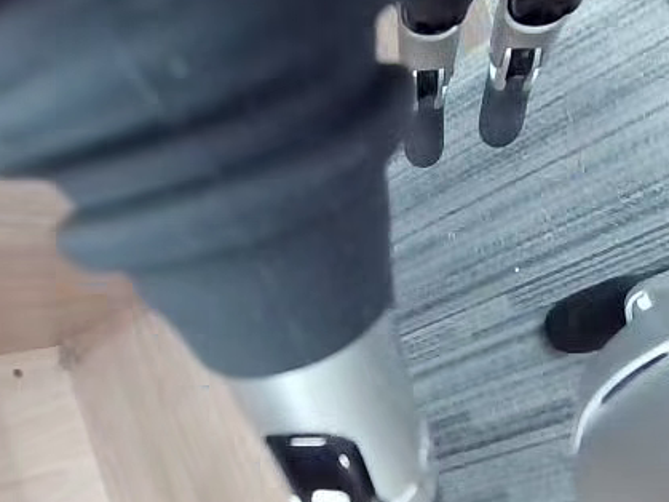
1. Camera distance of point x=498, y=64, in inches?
That's 5.5 in.
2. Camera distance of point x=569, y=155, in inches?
That's 21.9 in.
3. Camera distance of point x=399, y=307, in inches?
That's 25.0 in.
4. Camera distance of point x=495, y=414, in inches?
That's 22.9 in.
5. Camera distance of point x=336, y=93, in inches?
That's 1.6 in.
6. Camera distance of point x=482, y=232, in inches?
That's 23.4 in.
